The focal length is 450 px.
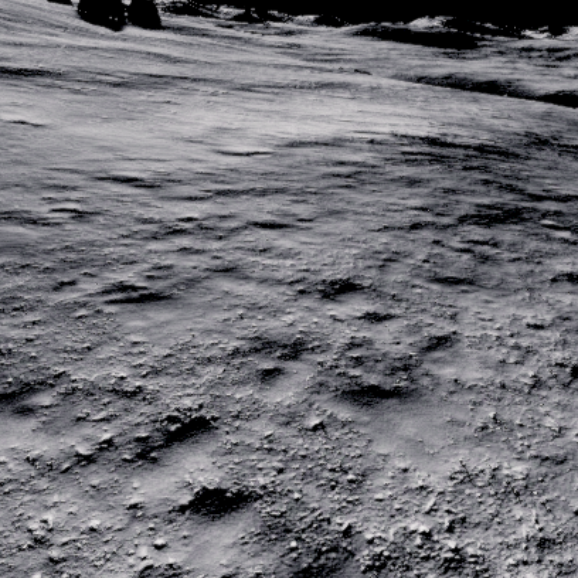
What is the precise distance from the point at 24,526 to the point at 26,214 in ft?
25.9

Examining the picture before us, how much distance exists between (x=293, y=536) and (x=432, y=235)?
27.8 feet

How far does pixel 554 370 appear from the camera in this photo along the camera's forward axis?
260 inches

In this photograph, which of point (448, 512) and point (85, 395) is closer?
point (448, 512)

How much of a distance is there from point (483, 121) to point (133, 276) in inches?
1088

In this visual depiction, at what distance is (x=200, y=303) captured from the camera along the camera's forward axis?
775cm

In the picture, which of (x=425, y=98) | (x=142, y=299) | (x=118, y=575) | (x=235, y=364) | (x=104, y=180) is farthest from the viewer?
(x=425, y=98)

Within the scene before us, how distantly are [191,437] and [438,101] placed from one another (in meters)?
36.7

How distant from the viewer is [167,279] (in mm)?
8410

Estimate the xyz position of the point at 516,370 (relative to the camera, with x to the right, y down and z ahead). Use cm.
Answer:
(349, 125, 655)

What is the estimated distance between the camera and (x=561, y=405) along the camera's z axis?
591cm

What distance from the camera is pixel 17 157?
14026mm

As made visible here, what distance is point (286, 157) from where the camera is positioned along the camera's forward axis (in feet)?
54.0

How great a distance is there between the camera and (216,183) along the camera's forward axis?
1332 cm

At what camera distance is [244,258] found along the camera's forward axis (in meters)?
9.29

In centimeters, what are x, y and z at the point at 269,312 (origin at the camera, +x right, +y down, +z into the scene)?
(-28, 39, 759)

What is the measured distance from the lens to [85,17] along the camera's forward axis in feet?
247

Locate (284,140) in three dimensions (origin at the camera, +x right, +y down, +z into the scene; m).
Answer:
(-0.12, -6.06, 18.81)

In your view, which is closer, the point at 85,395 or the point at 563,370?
the point at 85,395

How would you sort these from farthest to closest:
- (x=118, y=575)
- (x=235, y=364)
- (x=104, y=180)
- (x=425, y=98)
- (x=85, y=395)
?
(x=425, y=98) → (x=104, y=180) → (x=235, y=364) → (x=85, y=395) → (x=118, y=575)

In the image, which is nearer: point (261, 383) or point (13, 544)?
point (13, 544)

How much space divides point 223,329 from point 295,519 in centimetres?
334

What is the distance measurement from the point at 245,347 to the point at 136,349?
4.91 feet
